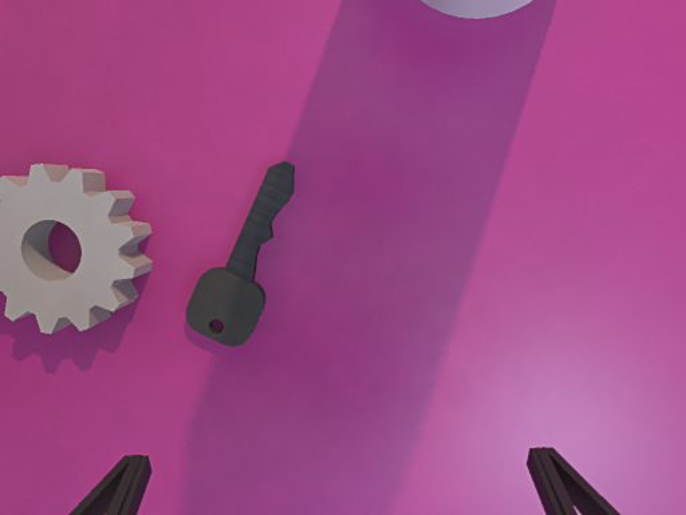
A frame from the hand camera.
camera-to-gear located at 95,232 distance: 13 cm
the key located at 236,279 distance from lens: 14 cm
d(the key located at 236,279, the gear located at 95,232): 4 cm
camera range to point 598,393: 15 cm
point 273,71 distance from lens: 14 cm
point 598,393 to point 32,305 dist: 15 cm
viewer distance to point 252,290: 14 cm
